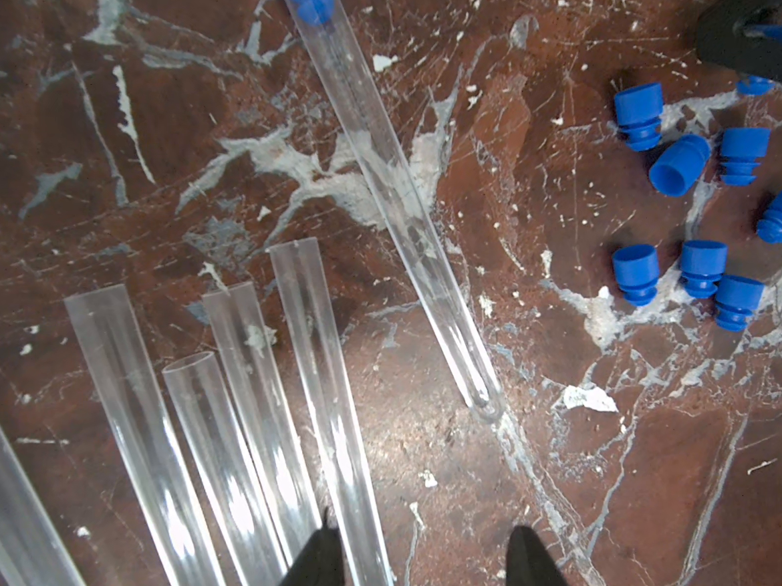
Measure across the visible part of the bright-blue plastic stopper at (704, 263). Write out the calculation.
True size: about 2.2 cm
Endpoints: (704, 240), (704, 297)
Apparent size = 297 - 240 = 57 px
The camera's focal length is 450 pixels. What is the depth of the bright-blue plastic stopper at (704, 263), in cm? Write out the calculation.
Distance = focal length * true size / apparent size = 450 * 2.2 / 57 = 17.4 cm
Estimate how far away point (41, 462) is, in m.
0.141
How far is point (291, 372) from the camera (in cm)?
15.6
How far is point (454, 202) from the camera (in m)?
0.163
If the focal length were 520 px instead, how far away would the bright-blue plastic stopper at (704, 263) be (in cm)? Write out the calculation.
Distance = focal length * true size / apparent size = 520 * 2.2 / 57 = 20.1 cm
